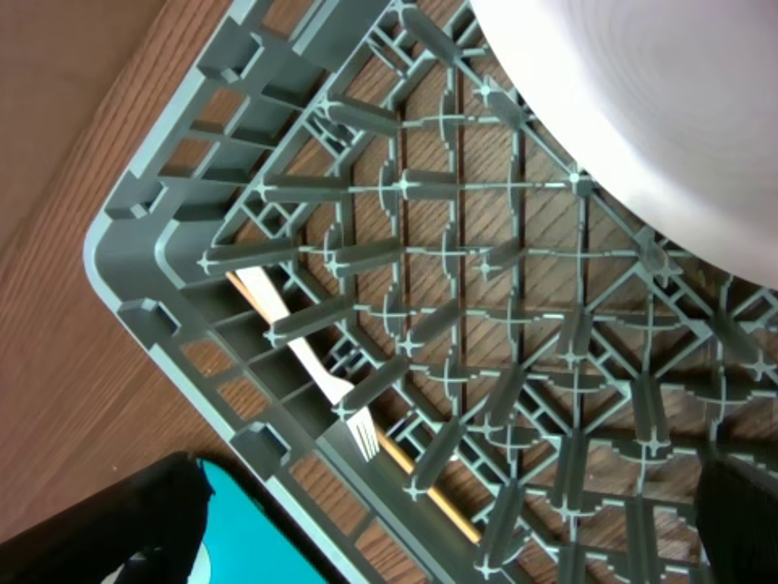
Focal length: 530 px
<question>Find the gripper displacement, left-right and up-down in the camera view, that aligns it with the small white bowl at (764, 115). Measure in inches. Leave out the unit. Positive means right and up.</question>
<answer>[+4.2, +2.0]</answer>
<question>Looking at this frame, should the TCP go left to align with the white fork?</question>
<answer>yep</answer>
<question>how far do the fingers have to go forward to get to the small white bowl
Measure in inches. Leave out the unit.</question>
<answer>4.5</answer>
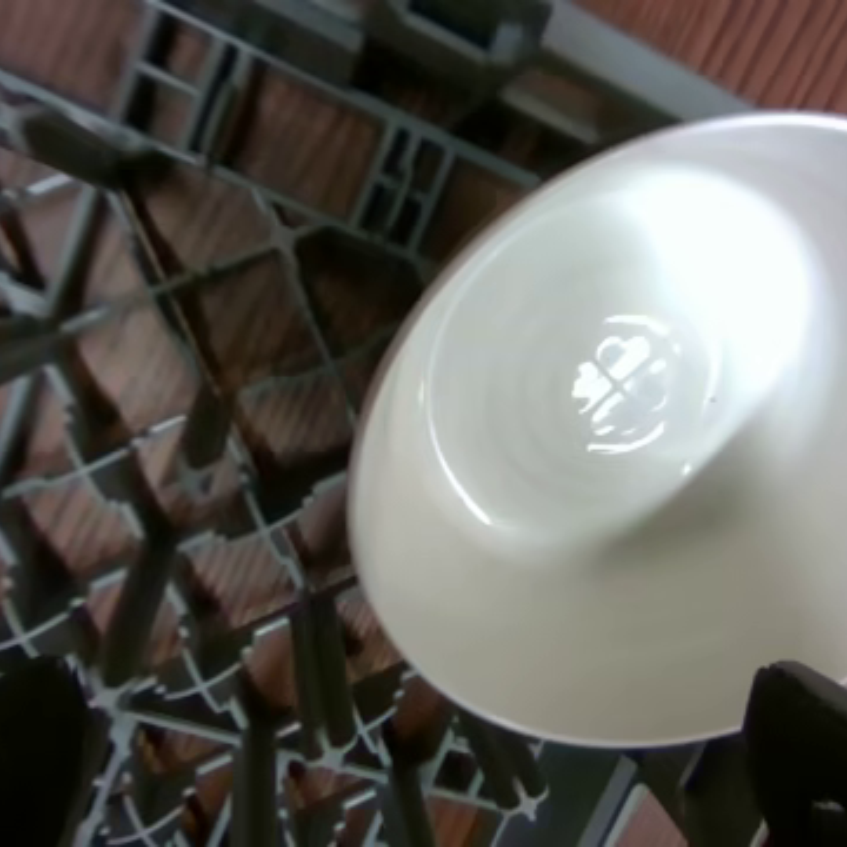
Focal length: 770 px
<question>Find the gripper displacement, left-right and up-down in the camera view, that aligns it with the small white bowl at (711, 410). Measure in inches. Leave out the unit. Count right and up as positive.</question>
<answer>[+2.7, +0.0]</answer>
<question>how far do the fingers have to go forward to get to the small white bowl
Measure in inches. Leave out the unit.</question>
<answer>3.5</answer>
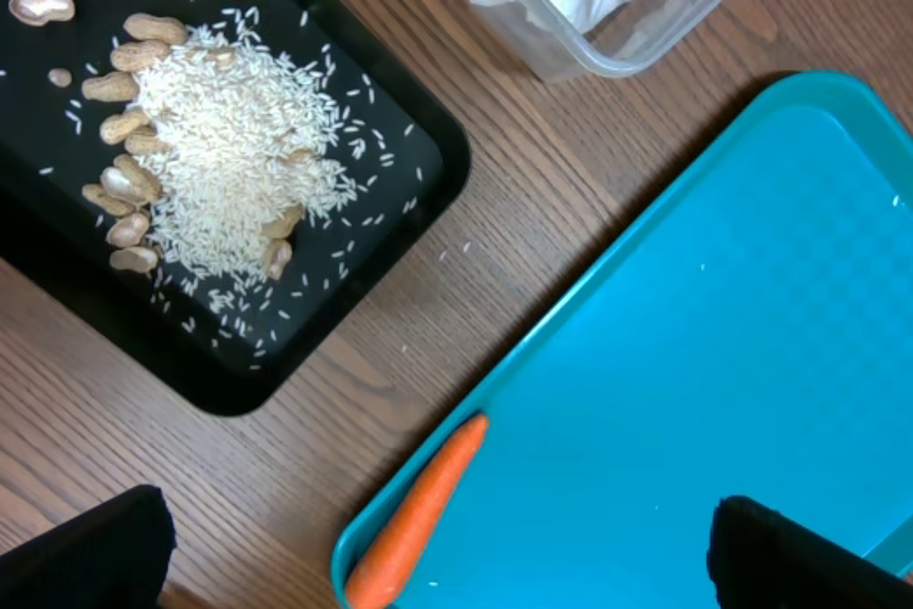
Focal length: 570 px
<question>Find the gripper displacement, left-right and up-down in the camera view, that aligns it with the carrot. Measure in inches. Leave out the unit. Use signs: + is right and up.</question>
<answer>[-1.3, -7.8]</answer>
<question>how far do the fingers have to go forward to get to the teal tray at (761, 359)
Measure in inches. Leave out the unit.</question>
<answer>8.8</answer>
